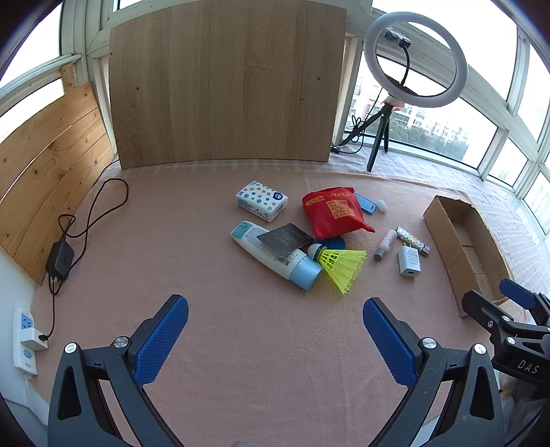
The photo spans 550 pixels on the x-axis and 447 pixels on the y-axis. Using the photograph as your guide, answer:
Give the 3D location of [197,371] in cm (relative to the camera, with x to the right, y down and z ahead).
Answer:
(-9.4, 16.3, 20.0)

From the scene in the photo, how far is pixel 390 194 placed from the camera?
0.45m

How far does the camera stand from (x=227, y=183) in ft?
1.36

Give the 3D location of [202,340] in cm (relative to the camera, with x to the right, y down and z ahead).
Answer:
(-9.1, 13.0, 22.7)

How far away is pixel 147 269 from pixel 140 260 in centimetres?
2.5

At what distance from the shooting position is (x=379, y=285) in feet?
0.96

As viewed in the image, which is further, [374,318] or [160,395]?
[160,395]

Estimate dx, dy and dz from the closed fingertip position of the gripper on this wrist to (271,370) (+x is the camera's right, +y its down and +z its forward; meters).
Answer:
(-0.006, 0.124, 0.082)

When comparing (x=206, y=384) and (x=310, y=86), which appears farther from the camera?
(x=310, y=86)

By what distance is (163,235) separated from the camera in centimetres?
32.1

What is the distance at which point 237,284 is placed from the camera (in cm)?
28.0

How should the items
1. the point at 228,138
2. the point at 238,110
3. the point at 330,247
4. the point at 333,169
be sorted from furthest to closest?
the point at 333,169, the point at 228,138, the point at 238,110, the point at 330,247

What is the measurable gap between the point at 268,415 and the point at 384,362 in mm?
161

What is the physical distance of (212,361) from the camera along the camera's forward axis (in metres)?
0.21

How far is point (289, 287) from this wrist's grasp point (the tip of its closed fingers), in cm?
16.0

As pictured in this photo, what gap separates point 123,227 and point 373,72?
2.169ft

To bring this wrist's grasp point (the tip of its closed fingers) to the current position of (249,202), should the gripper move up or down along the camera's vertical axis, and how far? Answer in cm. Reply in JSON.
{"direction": "up", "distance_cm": 8.8}

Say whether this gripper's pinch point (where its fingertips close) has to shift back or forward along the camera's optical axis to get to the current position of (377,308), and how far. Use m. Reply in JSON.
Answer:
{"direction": "back", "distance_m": 0.038}

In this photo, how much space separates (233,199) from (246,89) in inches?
9.69

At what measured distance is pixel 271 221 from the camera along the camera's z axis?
35.2 cm

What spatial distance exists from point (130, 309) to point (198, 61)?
0.48 m

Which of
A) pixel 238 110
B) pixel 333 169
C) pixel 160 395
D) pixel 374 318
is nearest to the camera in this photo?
pixel 374 318

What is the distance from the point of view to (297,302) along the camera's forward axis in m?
0.27

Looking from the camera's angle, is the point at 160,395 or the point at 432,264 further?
the point at 432,264

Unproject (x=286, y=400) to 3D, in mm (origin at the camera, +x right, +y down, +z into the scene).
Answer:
(12, 190, 188)

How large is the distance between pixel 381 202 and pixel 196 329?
0.41 metres

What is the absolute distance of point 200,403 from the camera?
175 mm
